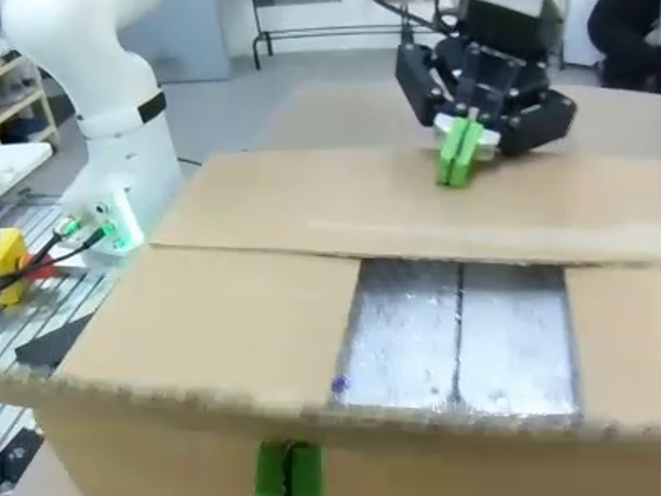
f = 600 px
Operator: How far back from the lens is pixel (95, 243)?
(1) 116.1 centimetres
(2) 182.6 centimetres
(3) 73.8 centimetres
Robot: 3
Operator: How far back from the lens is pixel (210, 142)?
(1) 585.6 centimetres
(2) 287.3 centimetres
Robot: 2
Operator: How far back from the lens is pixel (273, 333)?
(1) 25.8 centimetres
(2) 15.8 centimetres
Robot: 1
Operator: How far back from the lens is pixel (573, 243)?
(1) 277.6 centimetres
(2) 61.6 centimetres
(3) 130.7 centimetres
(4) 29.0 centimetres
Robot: 4
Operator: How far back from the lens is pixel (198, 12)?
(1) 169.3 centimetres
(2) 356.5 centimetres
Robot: 2
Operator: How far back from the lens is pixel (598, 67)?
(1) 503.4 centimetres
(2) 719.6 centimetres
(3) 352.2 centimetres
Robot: 3
